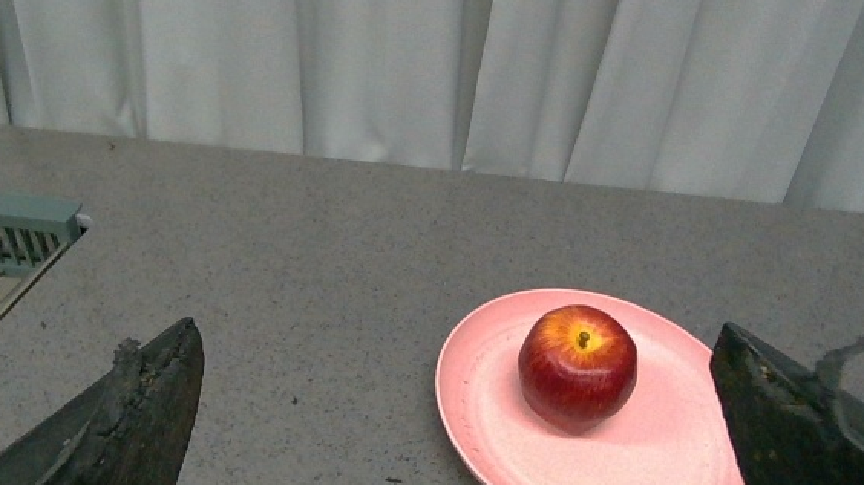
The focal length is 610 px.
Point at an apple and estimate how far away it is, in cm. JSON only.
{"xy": [578, 357], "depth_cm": 39.8}
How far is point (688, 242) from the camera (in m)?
0.65
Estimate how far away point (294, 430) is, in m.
0.42
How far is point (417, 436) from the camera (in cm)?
42.5
